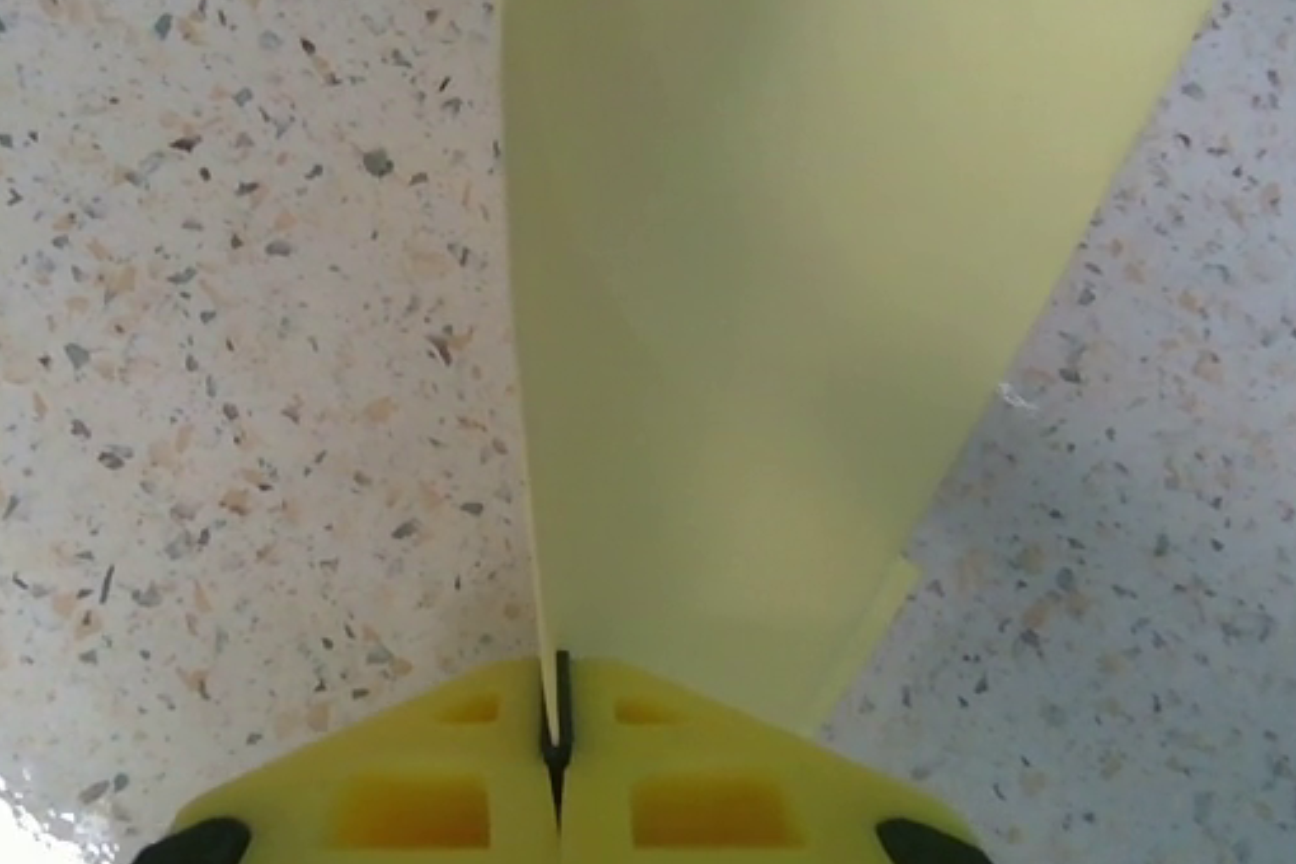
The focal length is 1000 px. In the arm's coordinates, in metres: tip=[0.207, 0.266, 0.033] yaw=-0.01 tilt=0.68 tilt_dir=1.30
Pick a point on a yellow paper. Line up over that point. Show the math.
Yellow paper: pixel (842, 49)
Going straight down, the gripper lands at: (515, 679)
Offset right in the image ≈ 0.045 m
Offset up in the image ≈ 0.082 m
Image right, in the arm's axes = (cos(yaw), sin(yaw)) = (cos(-0.01), sin(-0.01)) = (1.000, -0.010)
Image up, in the arm's axes = (-sin(yaw), cos(yaw)) = (0.010, 1.000)
Move = offset right · image right + offset up · image up = 0.045 · (1.000, -0.010) + 0.082 · (0.010, 1.000) = (0.046, 0.082) m
Target = tip + move = (0.207, 0.266) + (0.046, 0.082) = (0.253, 0.348) m
Length of the move = √(0.046² + 0.082²) = 0.094 m
Already lined up (within 0.02 m)? 0.094 ≥ 0.02, so no
